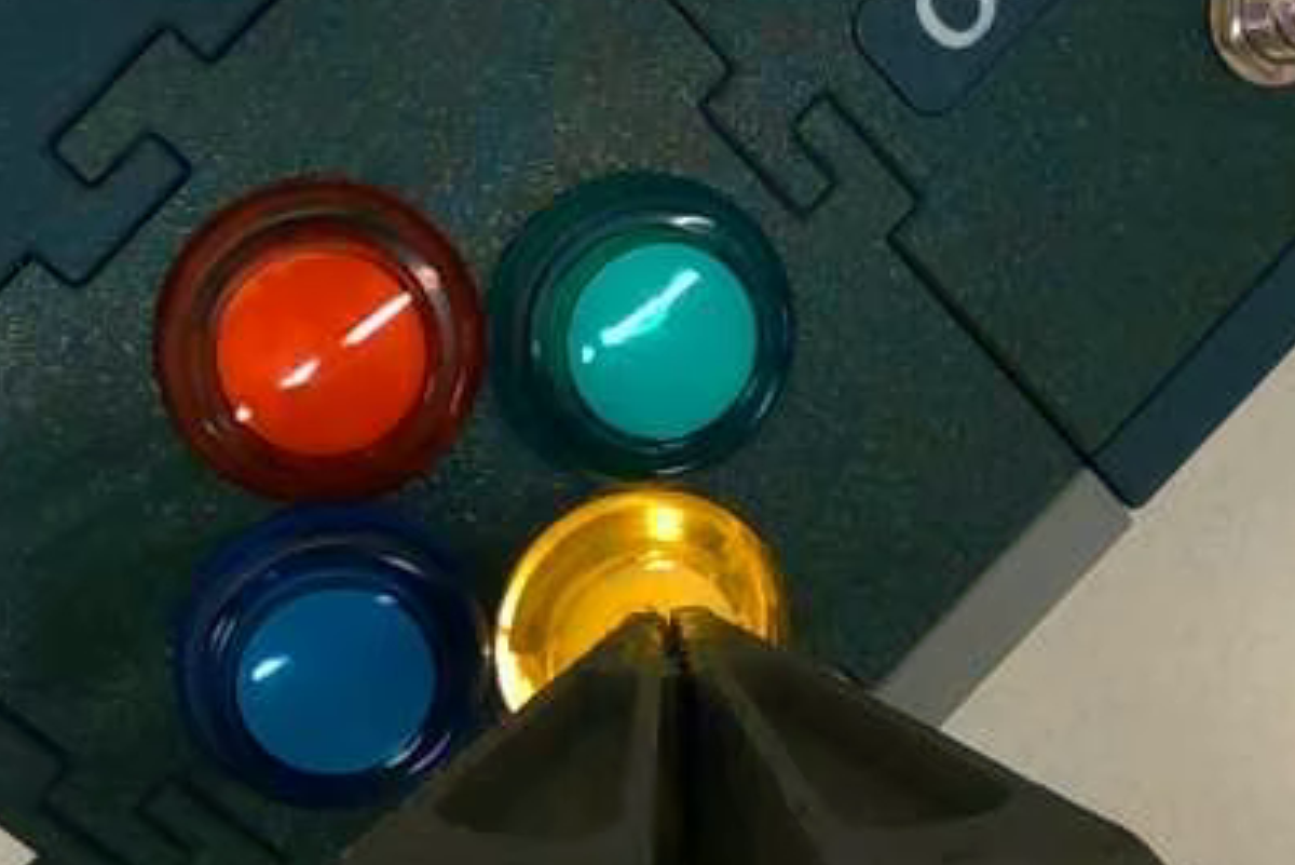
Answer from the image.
If the image's left-right axis were reversed, which side of the blue button at (335, 662) would the teal button at (662, 351) be on: right or left?
left
If the arm was aimed at the yellow button at (652, 549) but stopped at the red-orange button at (318, 312), on which side of its target did it miss, right or left?
left
Sorting the red-orange button at (318, 312) and the blue button at (335, 662) by pixel row counted from the top, smallest first, which ends up first in the list: the blue button at (335, 662) or the red-orange button at (318, 312)?
the red-orange button
If this photo were flipped vertically, which side of the red-orange button at (318, 312) would the yellow button at (652, 549) appear on, left or right?
right
Suppose a hand passes sideways just in front of the lens, blocking the blue button at (335, 662) later than the teal button at (662, 351). From which side, left or right, did it enter?
right
